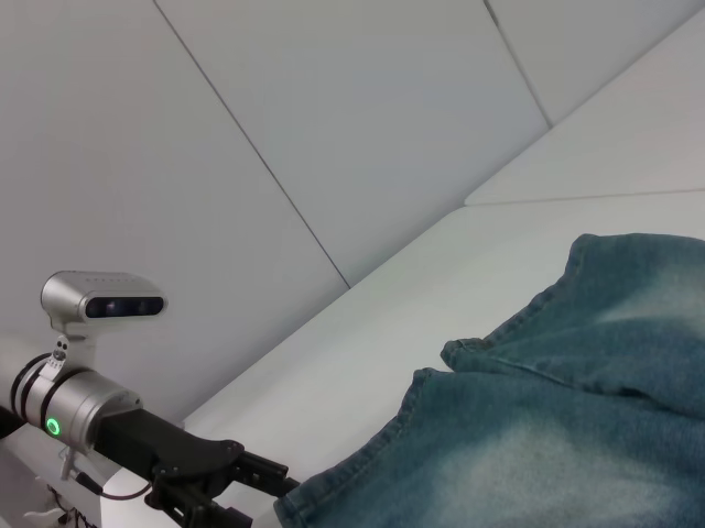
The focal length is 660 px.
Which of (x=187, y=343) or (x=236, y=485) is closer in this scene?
(x=236, y=485)

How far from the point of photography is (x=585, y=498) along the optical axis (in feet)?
1.087

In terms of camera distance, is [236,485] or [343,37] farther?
[343,37]

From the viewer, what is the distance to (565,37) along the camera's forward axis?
37.91 inches

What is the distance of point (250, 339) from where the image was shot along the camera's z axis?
859 mm

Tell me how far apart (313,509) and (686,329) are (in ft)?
0.853

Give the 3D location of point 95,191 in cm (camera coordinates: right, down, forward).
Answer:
(-30.2, -8.4, 76.7)

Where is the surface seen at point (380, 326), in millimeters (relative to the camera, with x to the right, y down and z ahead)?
(22, 65, 711)

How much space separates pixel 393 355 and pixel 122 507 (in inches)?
12.63

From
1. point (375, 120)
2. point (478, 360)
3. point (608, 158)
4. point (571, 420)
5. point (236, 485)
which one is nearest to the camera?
point (571, 420)

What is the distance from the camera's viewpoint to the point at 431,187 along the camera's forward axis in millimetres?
927

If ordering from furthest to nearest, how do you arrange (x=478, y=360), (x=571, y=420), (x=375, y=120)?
(x=375, y=120) > (x=478, y=360) > (x=571, y=420)

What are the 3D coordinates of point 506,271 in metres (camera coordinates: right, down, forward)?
(0.142, 0.005, 0.646)

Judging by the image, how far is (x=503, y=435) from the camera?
1.336ft

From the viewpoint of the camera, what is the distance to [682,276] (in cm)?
42.7

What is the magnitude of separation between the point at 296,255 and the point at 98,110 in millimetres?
289

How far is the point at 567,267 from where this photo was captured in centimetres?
53.8

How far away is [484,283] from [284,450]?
0.246 meters

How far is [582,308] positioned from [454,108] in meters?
0.496

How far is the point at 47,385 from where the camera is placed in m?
0.487

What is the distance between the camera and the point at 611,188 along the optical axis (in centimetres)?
67.2

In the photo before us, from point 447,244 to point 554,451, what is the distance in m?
0.459

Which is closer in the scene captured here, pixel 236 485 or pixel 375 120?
pixel 236 485
